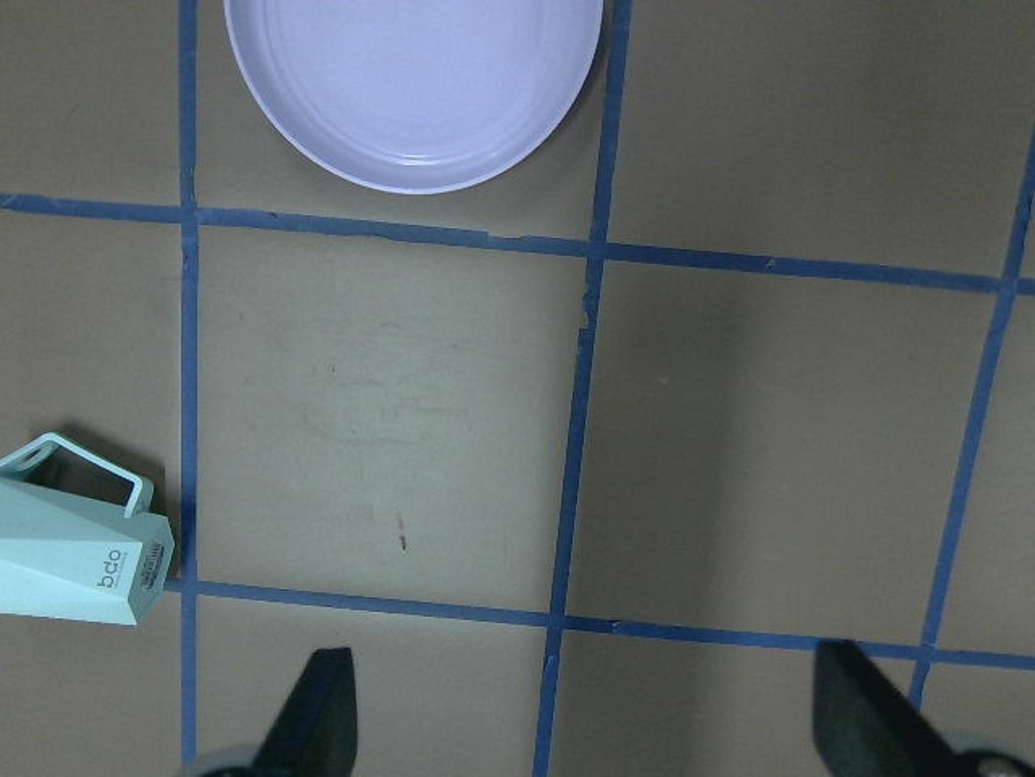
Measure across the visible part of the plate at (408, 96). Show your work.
Actual size ≈ 17.2 cm
Edges: (254, 97), (574, 97)
Apparent size = 574 − 254 = 320 px
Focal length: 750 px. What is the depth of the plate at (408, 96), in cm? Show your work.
Distance = focal length × actual size / apparent size = 750 × 17.2 / 320 = 40.3 cm
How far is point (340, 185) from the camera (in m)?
0.437
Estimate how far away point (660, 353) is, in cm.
45.2
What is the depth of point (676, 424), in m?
0.460
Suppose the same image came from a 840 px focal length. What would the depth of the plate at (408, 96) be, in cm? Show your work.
Distance = focal length × actual size / apparent size = 840 × 17.2 / 320 = 45.1 cm
